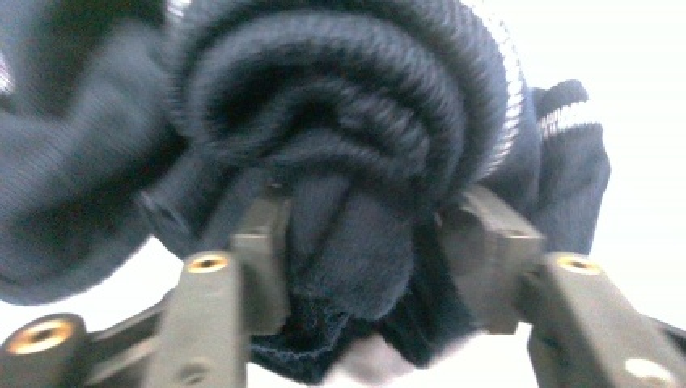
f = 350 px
I need to know which of the spot at [487, 316] and the spot at [418, 338] is farther from the camera.
[A] the spot at [487, 316]
[B] the spot at [418, 338]
[B] the spot at [418, 338]

For this image, is the spot at [358, 44] less than 100 millimetres away from the camera?
[A] No
[B] Yes
[B] Yes

I'd like the distance from the camera to the spot at [261, 327].
[A] 260 millimetres
[B] 178 millimetres
[C] 122 millimetres
[D] 84 millimetres
[D] 84 millimetres

How far off is the spot at [361, 270] from whoever took this picture?
[A] 88 millimetres
[B] 44 millimetres
[A] 88 millimetres

From this vantage point, how far off is the spot at [547, 269]?
[A] 49 millimetres
[B] 34 millimetres
[C] 72 millimetres
[C] 72 millimetres

Determine whether the spot at [393, 34] is located at a distance greater than 45 millimetres from the camera.
[A] Yes
[B] No
[A] Yes

